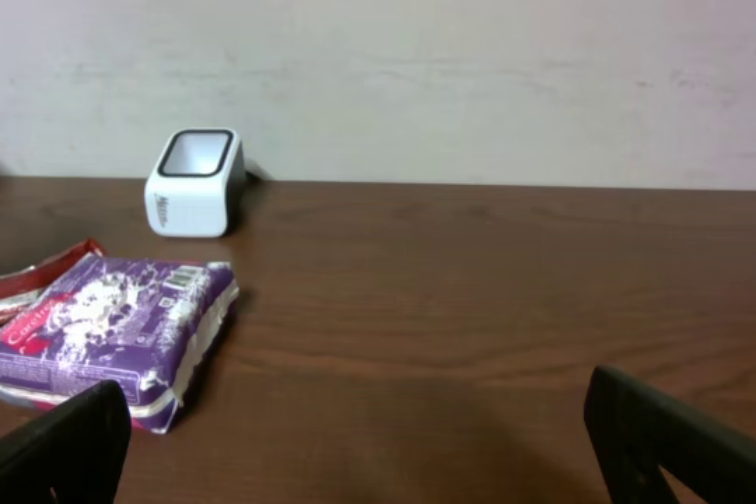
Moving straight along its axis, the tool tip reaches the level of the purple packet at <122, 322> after 166 mm.
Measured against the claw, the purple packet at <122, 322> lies left.
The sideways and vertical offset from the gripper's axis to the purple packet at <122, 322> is 142 mm to the left and 88 mm down.
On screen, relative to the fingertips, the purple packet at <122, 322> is higher.
